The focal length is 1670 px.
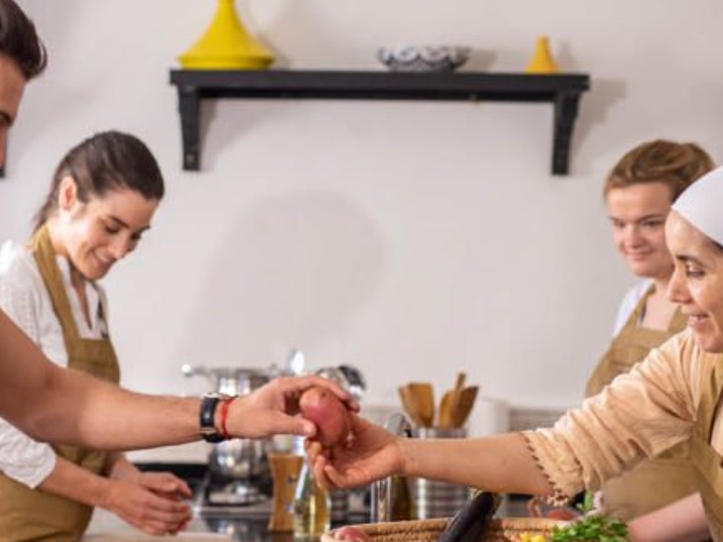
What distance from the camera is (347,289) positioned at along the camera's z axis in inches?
192

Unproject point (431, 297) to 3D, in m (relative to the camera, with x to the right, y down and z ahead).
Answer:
(0.21, 0.08, 4.87)

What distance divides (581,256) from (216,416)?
2.51 m

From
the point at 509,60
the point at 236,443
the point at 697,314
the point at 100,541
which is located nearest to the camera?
the point at 697,314

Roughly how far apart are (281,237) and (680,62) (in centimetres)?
126

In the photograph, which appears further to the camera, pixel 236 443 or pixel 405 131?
pixel 405 131

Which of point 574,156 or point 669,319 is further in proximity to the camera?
point 574,156

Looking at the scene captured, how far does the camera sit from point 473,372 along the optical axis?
486cm

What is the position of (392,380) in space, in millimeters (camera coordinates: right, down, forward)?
(89, 318, 4846)

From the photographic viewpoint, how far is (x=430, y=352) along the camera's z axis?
4.86 meters

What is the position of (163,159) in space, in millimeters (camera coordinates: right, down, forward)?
(-572, -320, 4839)

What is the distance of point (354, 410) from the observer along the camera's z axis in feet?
8.22

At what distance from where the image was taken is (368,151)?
4.87 metres

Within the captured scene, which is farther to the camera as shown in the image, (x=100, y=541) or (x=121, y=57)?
(x=121, y=57)

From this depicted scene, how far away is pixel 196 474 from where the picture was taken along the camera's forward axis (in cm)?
489

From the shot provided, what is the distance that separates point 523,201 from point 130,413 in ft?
8.38

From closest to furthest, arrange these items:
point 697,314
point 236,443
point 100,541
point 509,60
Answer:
point 697,314 → point 100,541 → point 236,443 → point 509,60

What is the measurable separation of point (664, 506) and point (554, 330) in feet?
5.38

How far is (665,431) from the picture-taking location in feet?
8.06

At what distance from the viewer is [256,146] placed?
486 cm

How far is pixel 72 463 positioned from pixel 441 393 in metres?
1.81

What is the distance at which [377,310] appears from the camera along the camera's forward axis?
4867mm

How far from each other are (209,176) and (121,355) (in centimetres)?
58
